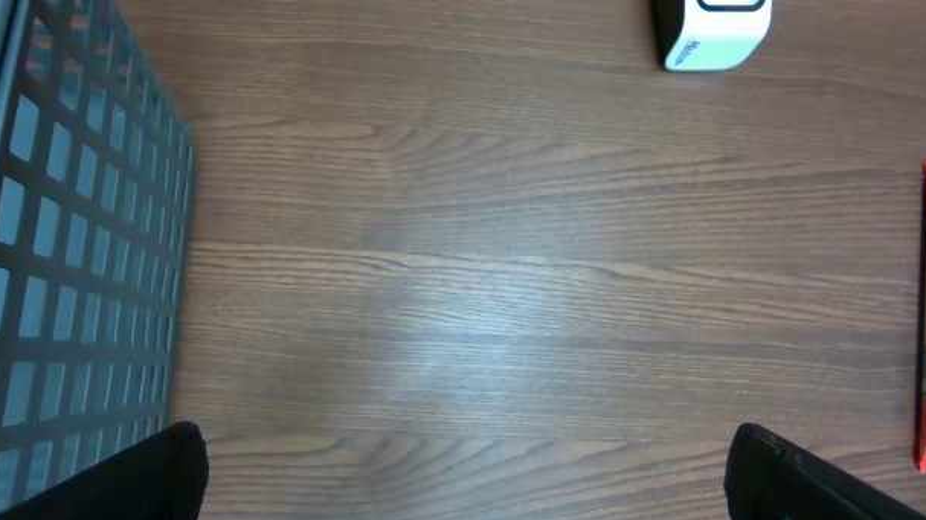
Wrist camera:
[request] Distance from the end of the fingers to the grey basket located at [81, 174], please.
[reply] about 25.8 centimetres
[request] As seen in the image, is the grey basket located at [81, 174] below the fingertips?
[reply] no
